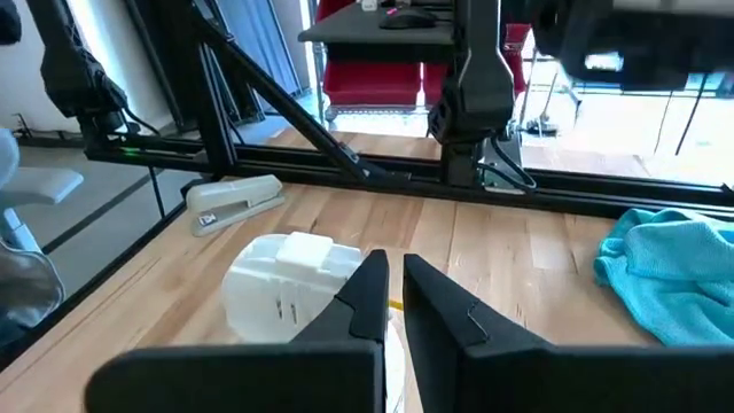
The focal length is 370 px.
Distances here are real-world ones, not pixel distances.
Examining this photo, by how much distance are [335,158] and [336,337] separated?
45.9 cm

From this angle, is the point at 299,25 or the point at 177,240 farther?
the point at 299,25

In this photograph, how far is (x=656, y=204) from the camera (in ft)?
1.439

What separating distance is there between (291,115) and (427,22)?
0.481m

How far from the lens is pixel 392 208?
0.484 meters

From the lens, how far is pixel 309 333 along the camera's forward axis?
2.46 inches

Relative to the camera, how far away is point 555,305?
349mm

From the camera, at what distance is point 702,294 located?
32.7 cm

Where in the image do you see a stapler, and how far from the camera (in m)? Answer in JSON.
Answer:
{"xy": [235, 201], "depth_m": 0.477}

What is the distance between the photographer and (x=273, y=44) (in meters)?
2.636

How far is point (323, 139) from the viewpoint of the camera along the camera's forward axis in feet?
1.634

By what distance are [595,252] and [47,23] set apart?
0.774 m

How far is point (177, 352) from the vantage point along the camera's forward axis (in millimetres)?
36

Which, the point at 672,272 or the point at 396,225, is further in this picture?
the point at 396,225

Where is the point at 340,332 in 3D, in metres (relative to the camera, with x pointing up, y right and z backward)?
(-0.021, -0.005, -0.063)

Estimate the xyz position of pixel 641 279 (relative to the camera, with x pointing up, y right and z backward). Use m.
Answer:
(-0.066, 0.258, -0.349)

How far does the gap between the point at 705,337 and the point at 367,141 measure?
0.481m

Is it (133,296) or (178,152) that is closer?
(133,296)
